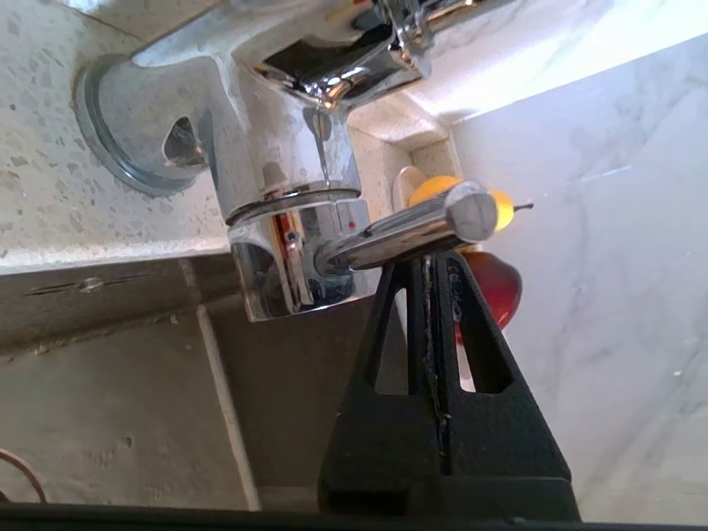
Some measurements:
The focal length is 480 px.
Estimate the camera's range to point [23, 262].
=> 0.155 metres.
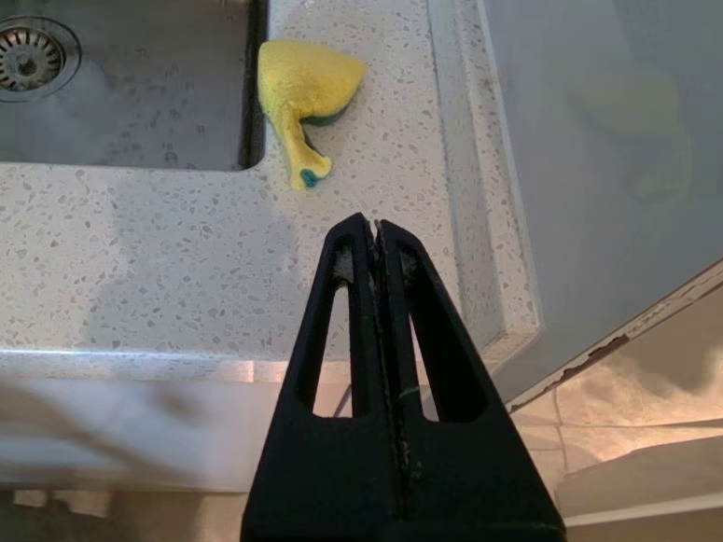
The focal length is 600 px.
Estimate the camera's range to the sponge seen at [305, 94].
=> 0.294 metres.
